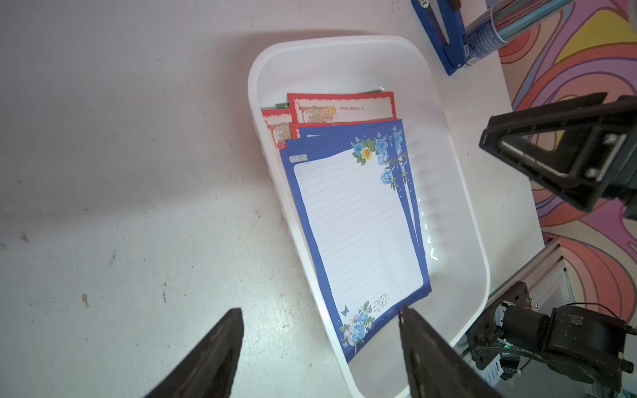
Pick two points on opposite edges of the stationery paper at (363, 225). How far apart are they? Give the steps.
True size ≈ 26.2 cm
Opposite edges: (334, 126), (391, 318)
Size in pixels = √((391 − 334)² + (318 − 126)²) = 200 px
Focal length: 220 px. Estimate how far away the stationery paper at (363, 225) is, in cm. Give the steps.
Distance from the camera = focal length × true size ÷ size in pixels = 220 × 26.2 ÷ 200 = 28.8 cm
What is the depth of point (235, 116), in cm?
25.2
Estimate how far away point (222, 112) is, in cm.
24.7
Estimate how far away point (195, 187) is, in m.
0.23
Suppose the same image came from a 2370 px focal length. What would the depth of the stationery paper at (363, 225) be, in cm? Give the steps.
Distance from the camera = focal length × true size ÷ size in pixels = 2370 × 26.2 ÷ 200 = 310.5 cm
